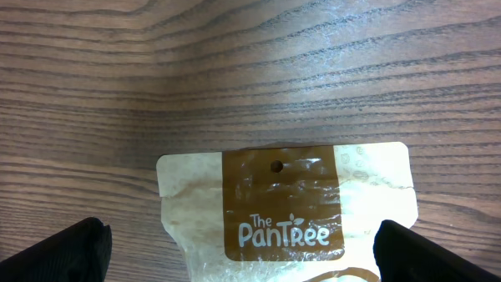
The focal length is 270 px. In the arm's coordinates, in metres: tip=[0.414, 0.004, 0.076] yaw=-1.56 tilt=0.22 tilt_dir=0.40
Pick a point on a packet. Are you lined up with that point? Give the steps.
Packet: pixel (275, 212)
Where the gripper would land: (243, 161)
Offset right in the picture ≈ 0.021 m
Offset up in the picture ≈ -0.026 m
Picture right, in the arm's axes = (cos(yaw), sin(yaw)) = (cos(-1.56), sin(-1.56)) = (0.011, -1.000)
Picture up, in the arm's axes = (-sin(yaw), cos(yaw)) = (1.000, 0.011)
Move = offset right × picture right + offset up × picture up = 0.021 × (0.011, -1.000) + (-0.026) × (1.000, 0.011) = (-0.026, -0.021) m
New position = tip + move = (0.414, 0.004) + (-0.026, -0.021) = (0.388, -0.017) m
Length of the move = √((-0.026)² + (-0.021)²) = 0.033 m
Lined up (within 0.02 m)? 0.033 ≥ 0.02, so no
